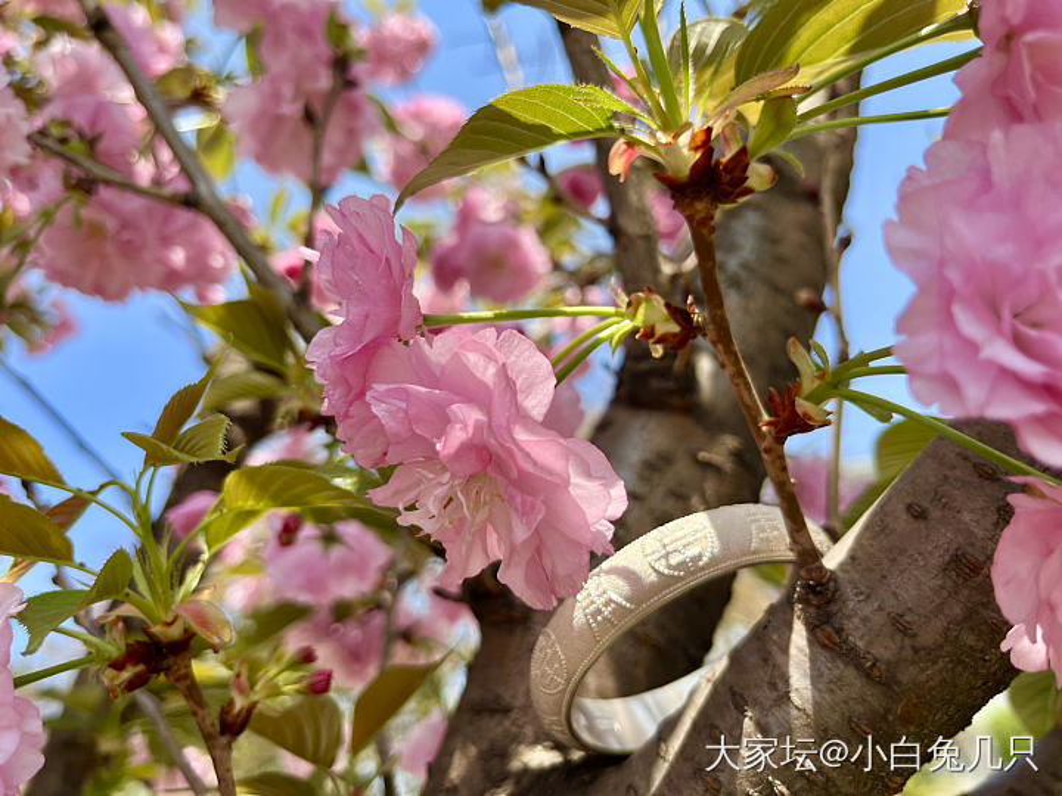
Question: How far is the engraved silver bangle at 632,605 to the point at 1021,184 (mm)? Roughly is fine.
Answer: About 129 mm.

Question: The thin twig at 752,407 — depth (mm)? Roughly is fine.
Answer: About 269 mm.

Question: Distance of the green leaf at 522,130 from the lens (mm)? Roughly is fine.
Answer: About 268 mm.

Question: Checking: how far is the engraved silver bangle from my camera right now (mm)? Roughly is fine.
Answer: About 302 mm.

